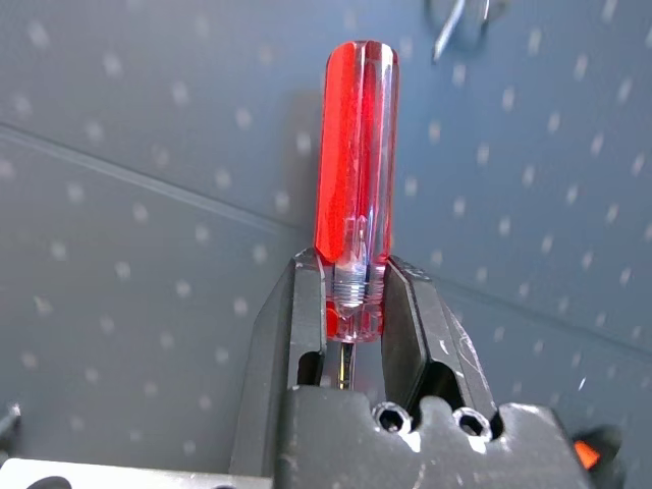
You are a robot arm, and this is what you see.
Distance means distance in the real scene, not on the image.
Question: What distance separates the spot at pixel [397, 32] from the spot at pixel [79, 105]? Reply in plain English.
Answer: In the real scene, the spot at pixel [397, 32] and the spot at pixel [79, 105] are separated by 11.7 cm, point to point.

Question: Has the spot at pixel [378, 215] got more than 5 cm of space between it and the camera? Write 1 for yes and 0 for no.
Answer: 1

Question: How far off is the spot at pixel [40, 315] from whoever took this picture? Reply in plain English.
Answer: Seen from the camera, the spot at pixel [40, 315] lies at a depth of 15.6 cm.

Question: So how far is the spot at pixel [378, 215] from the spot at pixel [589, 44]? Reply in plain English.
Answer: Taking depth into account, the spot at pixel [378, 215] and the spot at pixel [589, 44] are 12.2 cm apart.

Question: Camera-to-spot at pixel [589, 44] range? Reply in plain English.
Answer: The distance from the camera to the spot at pixel [589, 44] comes out to 15.5 cm.

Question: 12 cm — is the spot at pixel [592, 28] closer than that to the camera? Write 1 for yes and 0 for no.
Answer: 0

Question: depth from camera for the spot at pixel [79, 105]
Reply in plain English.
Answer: Along the camera's viewing axis, the spot at pixel [79, 105] is 14.0 cm out.

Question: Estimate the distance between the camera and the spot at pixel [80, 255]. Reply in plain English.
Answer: Judging by eye, the spot at pixel [80, 255] is 15.2 cm from the camera.

